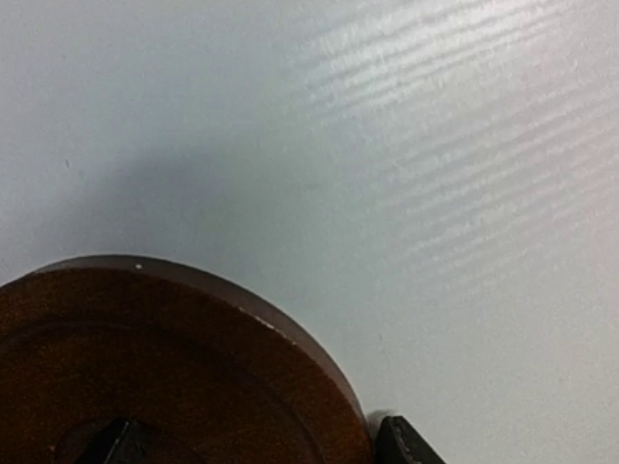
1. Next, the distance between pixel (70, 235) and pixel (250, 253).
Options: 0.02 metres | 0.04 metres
0.04 metres
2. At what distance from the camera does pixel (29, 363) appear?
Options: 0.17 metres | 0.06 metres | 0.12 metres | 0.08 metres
0.08 metres
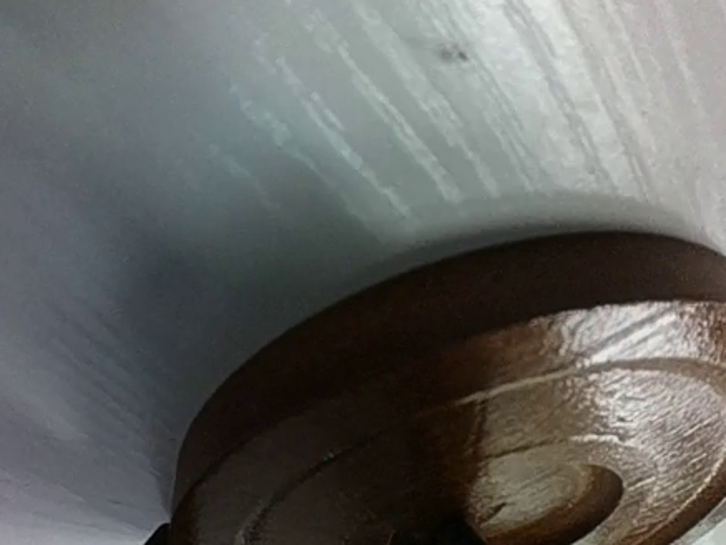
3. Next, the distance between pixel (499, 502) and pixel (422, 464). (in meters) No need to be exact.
0.02 metres
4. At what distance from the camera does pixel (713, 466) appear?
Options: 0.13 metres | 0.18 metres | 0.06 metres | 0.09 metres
0.09 metres
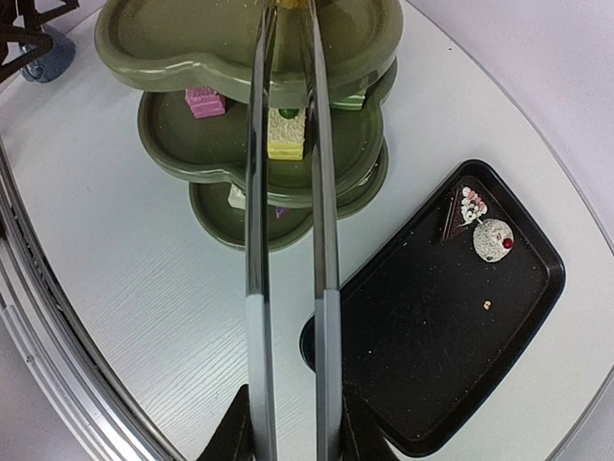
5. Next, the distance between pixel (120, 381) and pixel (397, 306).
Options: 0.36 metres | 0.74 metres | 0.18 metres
0.36 metres
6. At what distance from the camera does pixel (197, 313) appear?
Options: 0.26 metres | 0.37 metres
0.37 metres
